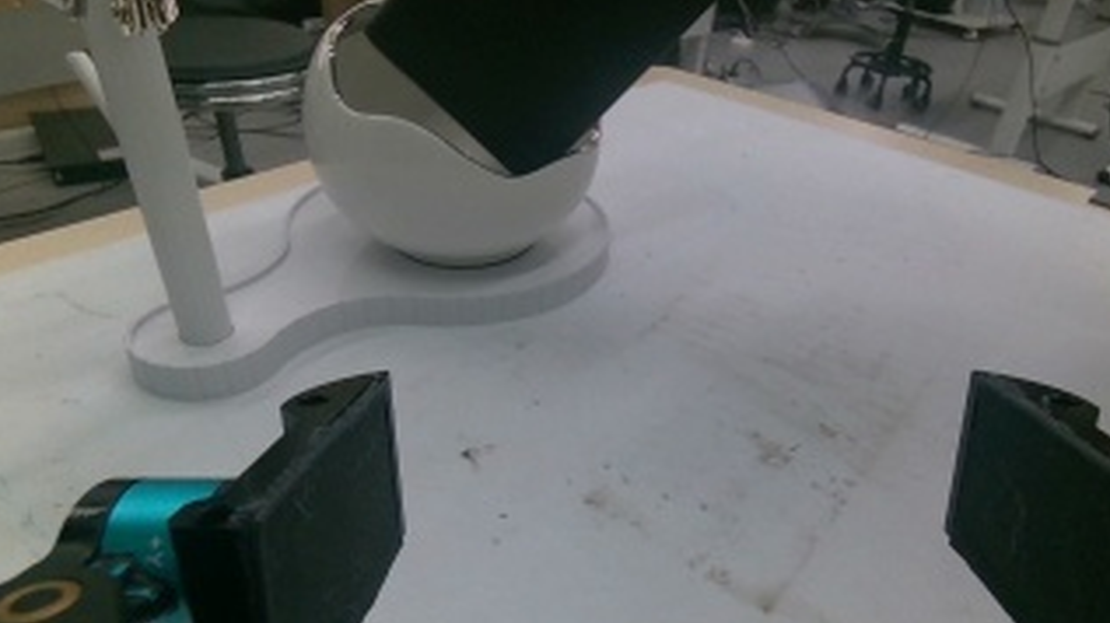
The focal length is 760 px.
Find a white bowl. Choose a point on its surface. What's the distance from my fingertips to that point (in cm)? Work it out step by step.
Where the fingertips would meet: at (674, 460), depth ≈ 11.4 cm
White bowl: at (463, 215), depth ≈ 33.3 cm
Ahead = object depth − fingertip depth = 33.3 − 11.4 = 21.9 cm
Right of the fingertips ≈ -7.3 cm
Down from the fingertips ≈ -9.3 cm
Straight-line distance = √(ahead² + right² + down²) = √(21.9² + (-7.3)² + (-9.3)²) = 24.9 cm
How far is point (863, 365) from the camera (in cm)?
36.0
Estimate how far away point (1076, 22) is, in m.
2.719
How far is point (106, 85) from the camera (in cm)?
24.3
